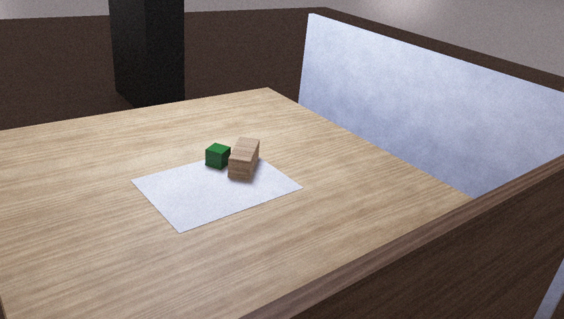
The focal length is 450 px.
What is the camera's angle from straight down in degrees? 62°
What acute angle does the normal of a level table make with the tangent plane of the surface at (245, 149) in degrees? 90°
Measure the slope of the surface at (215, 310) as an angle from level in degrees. 0°
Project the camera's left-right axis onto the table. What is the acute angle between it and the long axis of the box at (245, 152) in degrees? 82°
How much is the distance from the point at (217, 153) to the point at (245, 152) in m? 0.058 metres
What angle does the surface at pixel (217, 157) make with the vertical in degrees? 0°
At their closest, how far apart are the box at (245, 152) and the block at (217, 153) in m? 0.009 metres
